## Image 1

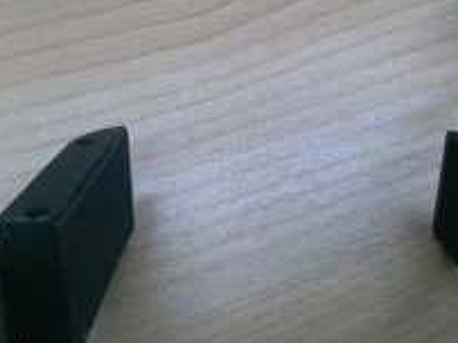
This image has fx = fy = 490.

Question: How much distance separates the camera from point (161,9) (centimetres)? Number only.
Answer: 13.5

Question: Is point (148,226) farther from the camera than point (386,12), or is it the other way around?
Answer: point (386,12)

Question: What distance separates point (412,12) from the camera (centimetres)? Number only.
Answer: 13.5

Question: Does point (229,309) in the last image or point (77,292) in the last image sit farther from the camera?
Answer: point (229,309) in the last image

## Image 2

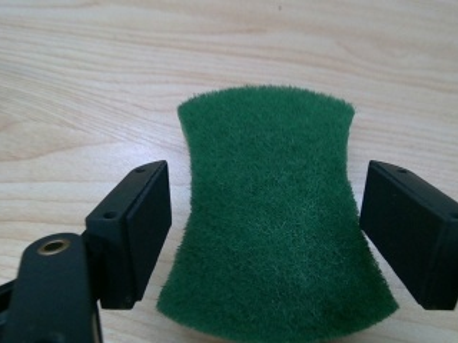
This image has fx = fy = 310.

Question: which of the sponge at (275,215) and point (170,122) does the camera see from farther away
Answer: point (170,122)

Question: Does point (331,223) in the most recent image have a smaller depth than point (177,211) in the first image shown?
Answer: Yes

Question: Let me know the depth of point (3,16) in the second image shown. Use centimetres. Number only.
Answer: 20.5

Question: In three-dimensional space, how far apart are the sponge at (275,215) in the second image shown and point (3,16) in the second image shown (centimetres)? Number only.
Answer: 22.6

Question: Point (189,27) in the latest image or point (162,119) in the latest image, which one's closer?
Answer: point (162,119) in the latest image

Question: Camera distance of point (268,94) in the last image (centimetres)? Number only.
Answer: 13.5

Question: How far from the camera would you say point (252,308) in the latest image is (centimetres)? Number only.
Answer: 8.2

